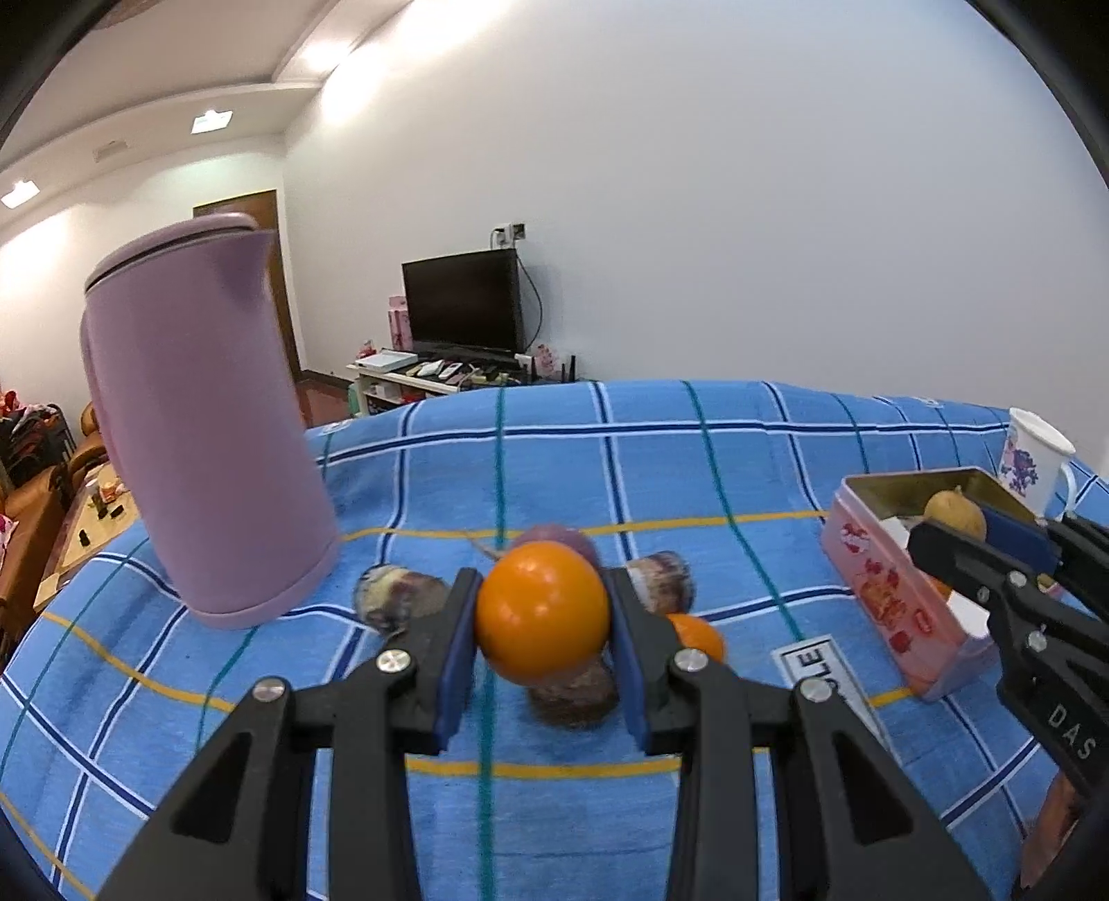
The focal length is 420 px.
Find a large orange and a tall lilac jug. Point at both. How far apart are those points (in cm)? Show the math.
Large orange: at (540, 617), depth ≈ 9.4 cm
Tall lilac jug: at (186, 370), depth ≈ 14.8 cm
Gap across the image ≈ 19.2 cm
Depth gap = 14.8 − 9.4 = 5.4 cm
Total distance = √(gap across the image² + depth gap²) = √(19.2² + 5.4²) = 19.9 cm
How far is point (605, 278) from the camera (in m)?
1.447
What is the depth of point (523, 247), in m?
1.609
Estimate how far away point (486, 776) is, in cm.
13.5
